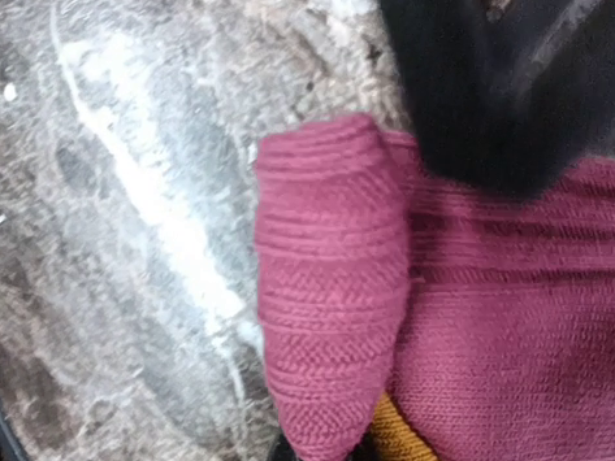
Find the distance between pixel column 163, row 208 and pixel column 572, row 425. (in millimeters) Roughly 103 mm in a straight line.
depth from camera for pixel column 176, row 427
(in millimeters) Depth: 100 mm.
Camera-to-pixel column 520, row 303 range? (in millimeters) The camera is 82 mm from pixel column 520, row 303.
